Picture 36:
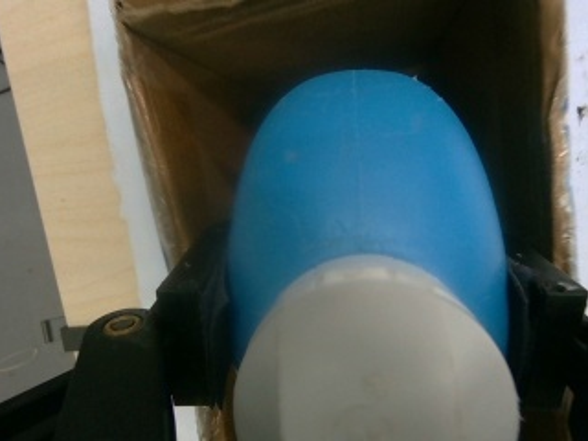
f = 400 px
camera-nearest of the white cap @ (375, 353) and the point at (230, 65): the white cap @ (375, 353)
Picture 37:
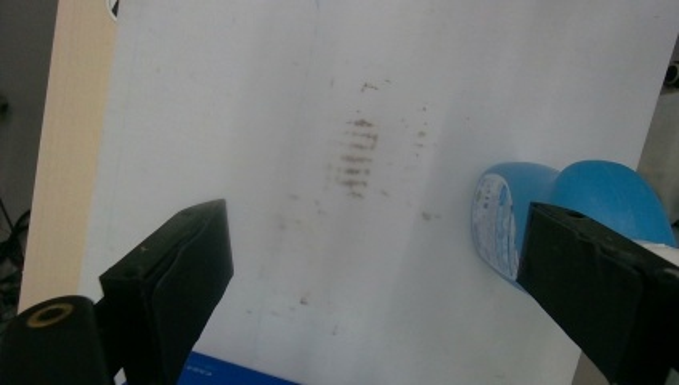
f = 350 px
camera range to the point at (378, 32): 31.6cm
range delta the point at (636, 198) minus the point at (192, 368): -19.5cm
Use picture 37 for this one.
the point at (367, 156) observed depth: 32.3cm
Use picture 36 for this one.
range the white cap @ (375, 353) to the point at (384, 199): 3.0cm
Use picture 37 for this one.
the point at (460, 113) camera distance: 31.0cm
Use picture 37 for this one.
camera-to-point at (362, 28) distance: 31.8cm
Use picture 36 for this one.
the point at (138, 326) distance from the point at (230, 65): 7.4cm
